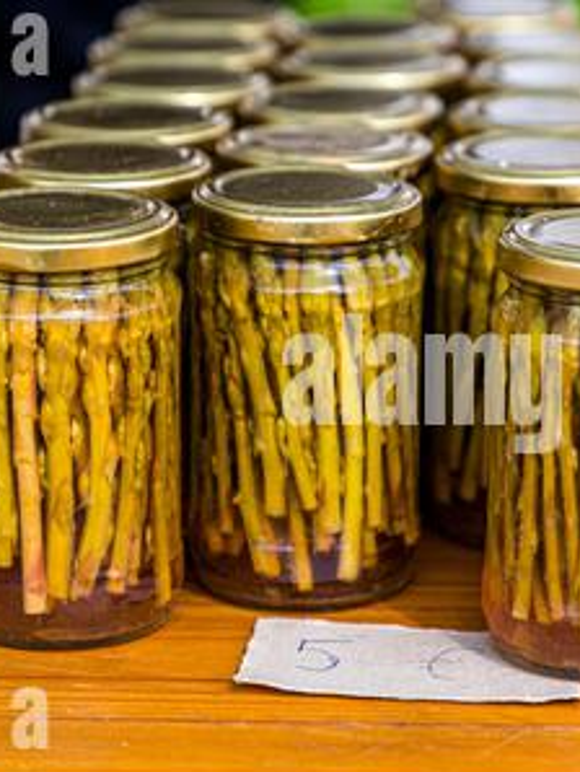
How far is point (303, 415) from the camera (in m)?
0.933
